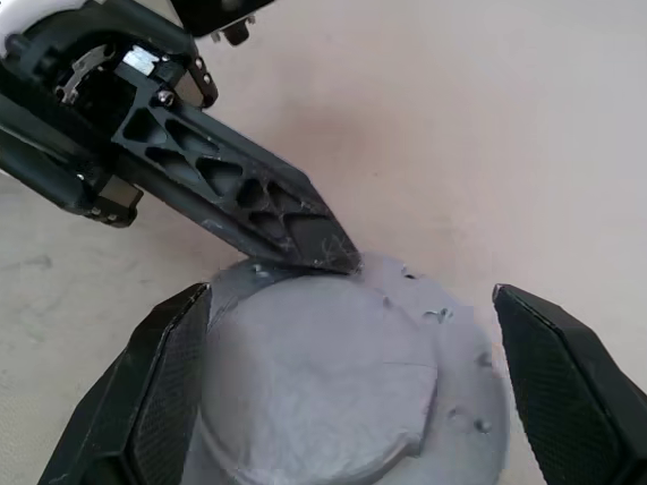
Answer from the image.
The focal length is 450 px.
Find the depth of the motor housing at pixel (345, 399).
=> 9 centimeters from the camera.
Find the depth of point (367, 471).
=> 8 centimeters from the camera.
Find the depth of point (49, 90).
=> 11 centimeters from the camera.
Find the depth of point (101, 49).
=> 11 centimeters from the camera.
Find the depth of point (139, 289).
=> 16 centimeters from the camera.
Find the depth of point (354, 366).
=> 10 centimeters from the camera.
